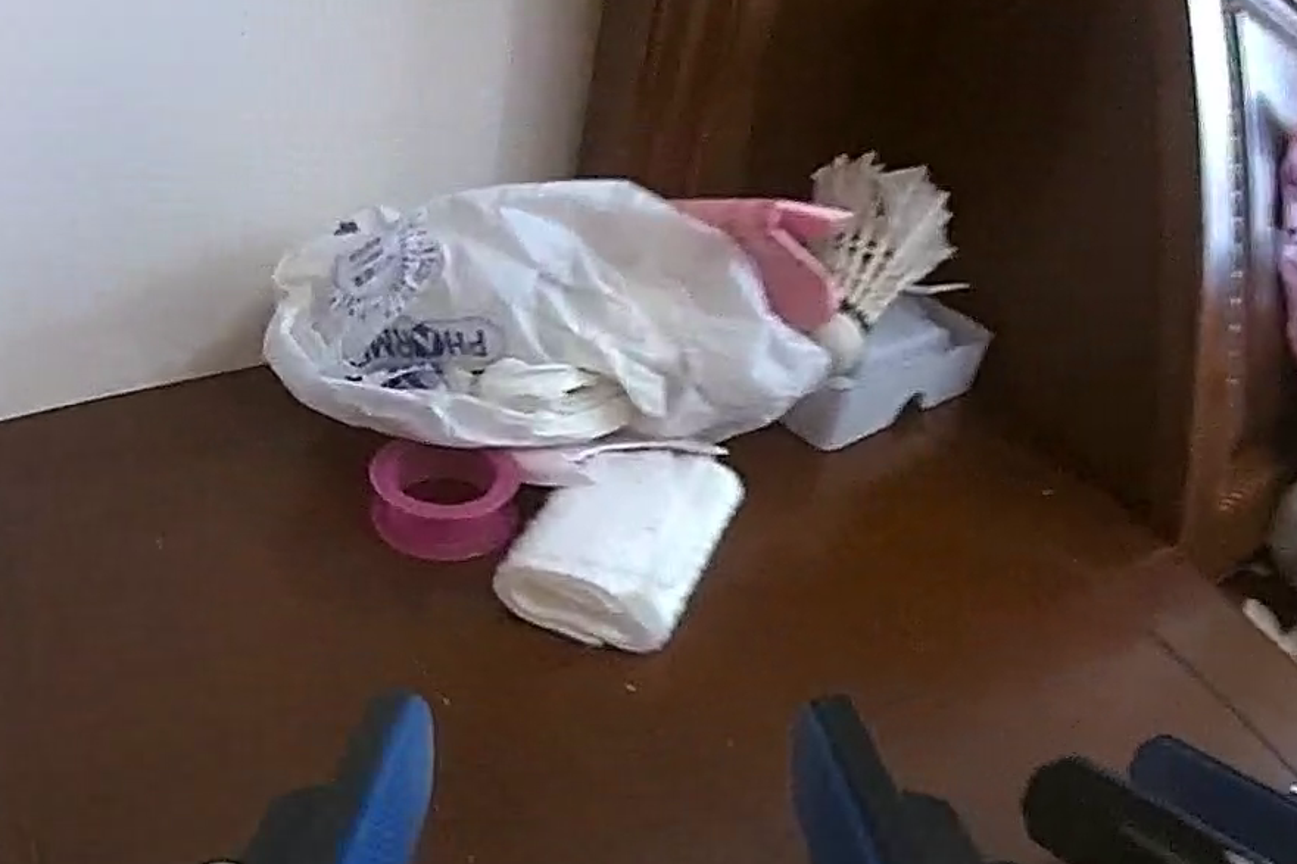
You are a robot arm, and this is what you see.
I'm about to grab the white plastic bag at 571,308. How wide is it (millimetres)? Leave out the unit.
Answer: 77
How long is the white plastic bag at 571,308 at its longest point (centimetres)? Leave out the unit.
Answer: 15.0
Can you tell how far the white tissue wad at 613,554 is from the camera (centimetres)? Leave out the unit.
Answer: 24.7
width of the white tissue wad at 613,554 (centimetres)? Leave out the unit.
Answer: 4.8
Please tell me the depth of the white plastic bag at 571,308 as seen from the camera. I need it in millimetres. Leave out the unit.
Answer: 266
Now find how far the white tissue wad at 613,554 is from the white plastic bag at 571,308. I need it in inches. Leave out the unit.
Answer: 3.0
